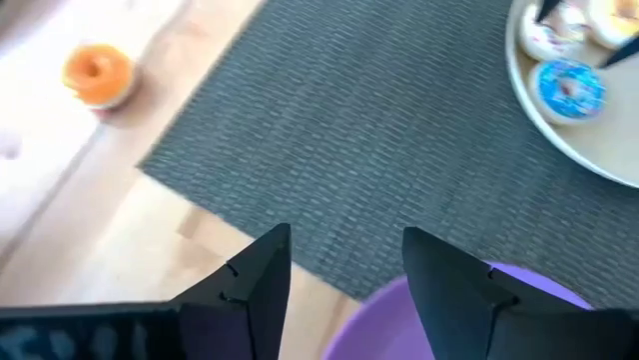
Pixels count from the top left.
the small orange donut est. width ... 4.7 cm
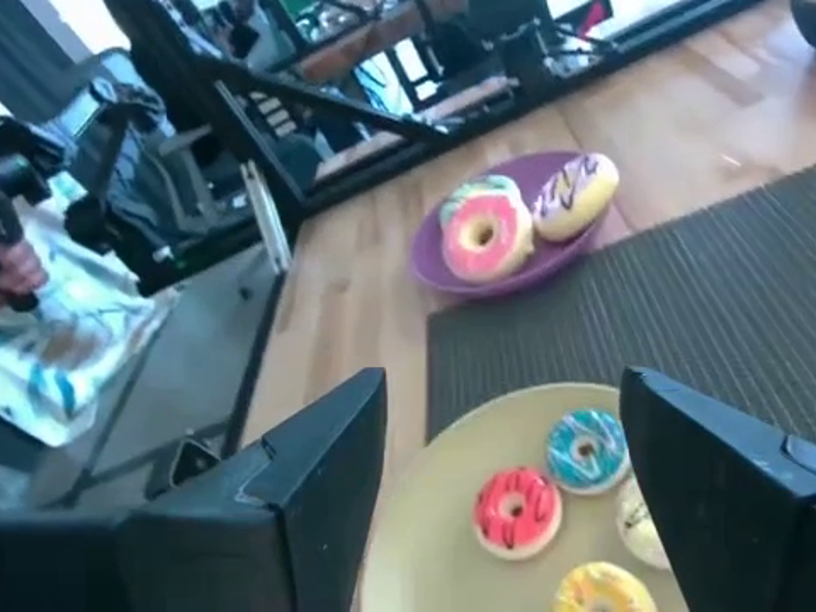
the striped donut near (572, 191) est. width ... 8.1 cm
